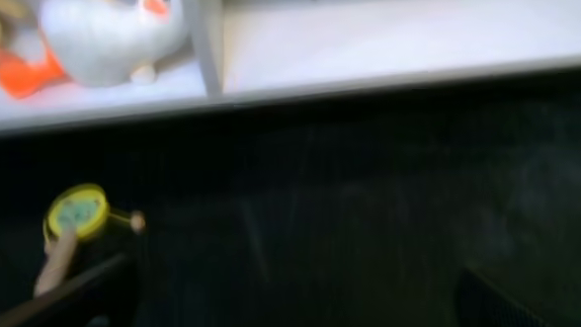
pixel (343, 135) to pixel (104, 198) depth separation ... 3.3 in.
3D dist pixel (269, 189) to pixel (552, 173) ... 10.9 in.
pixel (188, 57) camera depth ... 10.3 in.
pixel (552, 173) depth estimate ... 12.5 in.
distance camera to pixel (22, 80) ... 9.1 in.
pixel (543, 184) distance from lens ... 12.2 in.
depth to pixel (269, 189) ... 12.7 in.
